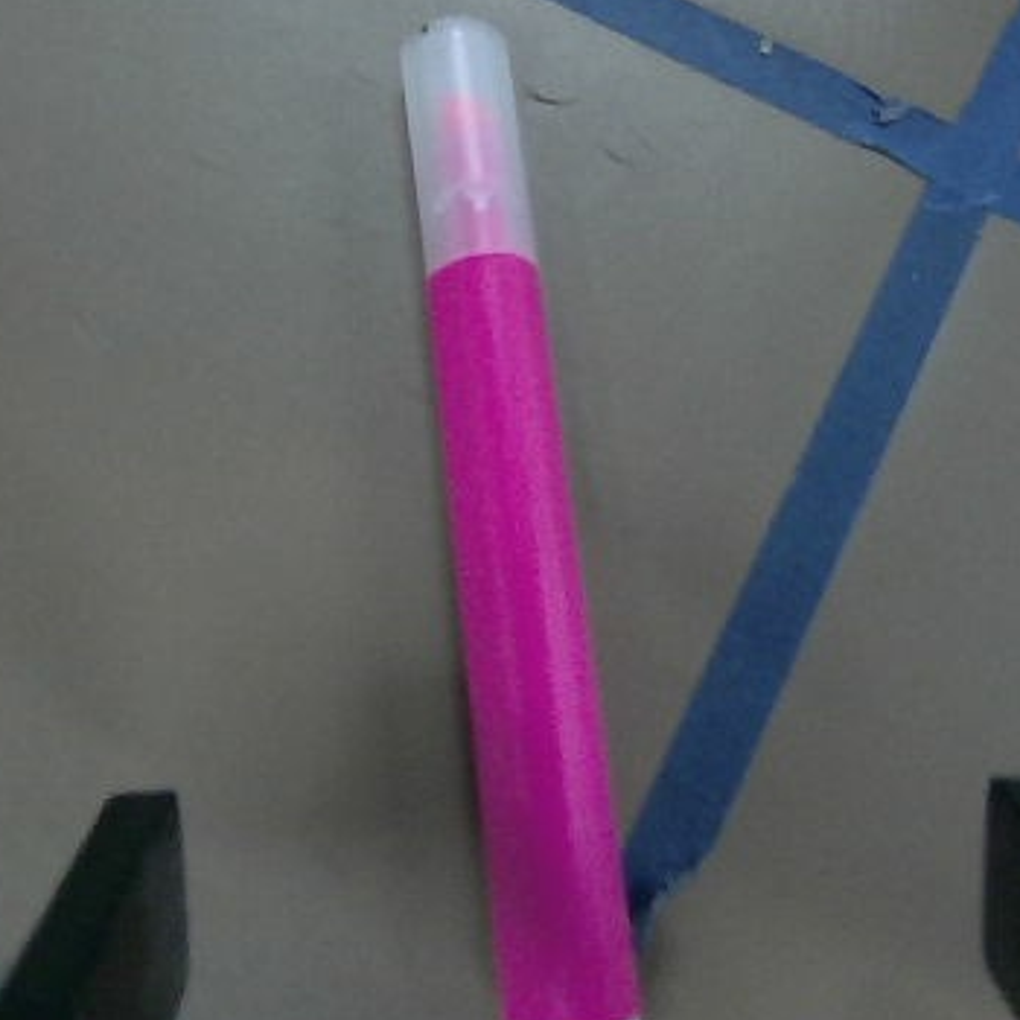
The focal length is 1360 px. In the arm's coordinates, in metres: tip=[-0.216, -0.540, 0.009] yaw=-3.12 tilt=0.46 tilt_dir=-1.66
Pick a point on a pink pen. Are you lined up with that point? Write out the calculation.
Pink pen: pixel (543, 779)
Going straight down, the gripper lands at: (574, 823)
Error right in the image: about -0.004 m
Error up in the image: about 0.005 m
Image right, in the arm's axes = (cos(yaw), sin(yaw)) = (cos(-3.12), sin(-3.12)) = (-1.000, -0.022)
Image up, in the arm's axes = (-sin(yaw), cos(yaw)) = (0.022, -1.000)
Move = error right * image right + error up * image up = -0.004 * (-1.000, -0.022) + 0.005 * (0.022, -1.000) = (0.004, -0.005) m
Target = tip + move = (-0.216, -0.540) + (0.004, -0.005) = (-0.212, -0.545) m
Distance to move = sqrt(0.004^2 + (-0.005)^2) = 0.006 m
Lined up (within 0.02 m)? 0.006 < 0.02, so yes
